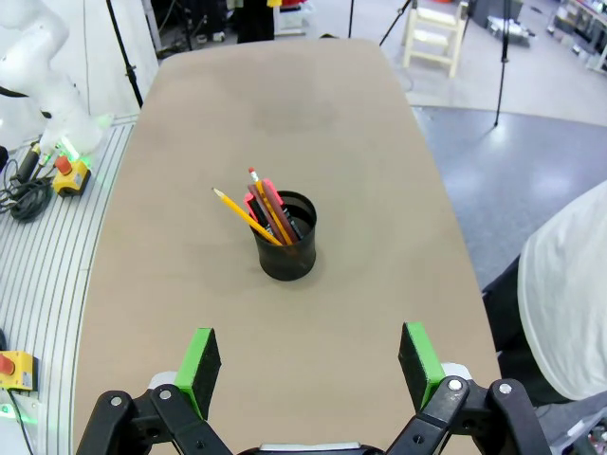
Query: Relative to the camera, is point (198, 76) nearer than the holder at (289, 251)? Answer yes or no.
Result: No
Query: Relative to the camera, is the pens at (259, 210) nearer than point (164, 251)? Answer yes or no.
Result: Yes
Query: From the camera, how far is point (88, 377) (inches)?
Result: Around 15.6 inches
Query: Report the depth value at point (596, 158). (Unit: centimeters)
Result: Around 203.0 centimeters
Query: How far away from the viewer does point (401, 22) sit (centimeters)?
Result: Around 292.4 centimeters
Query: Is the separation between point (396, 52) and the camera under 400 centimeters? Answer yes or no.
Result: Yes
